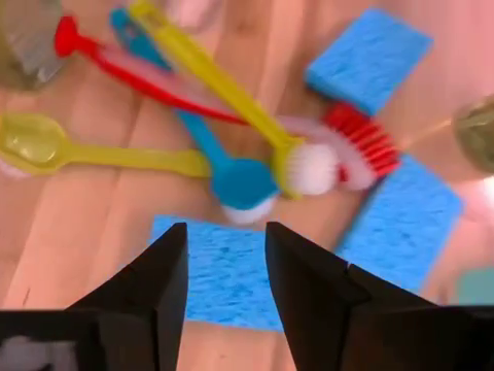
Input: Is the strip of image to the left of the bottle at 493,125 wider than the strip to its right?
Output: yes
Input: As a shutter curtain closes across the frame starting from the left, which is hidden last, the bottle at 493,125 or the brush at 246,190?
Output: the bottle
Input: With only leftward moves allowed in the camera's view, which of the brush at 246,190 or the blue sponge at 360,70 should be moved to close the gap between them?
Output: the blue sponge
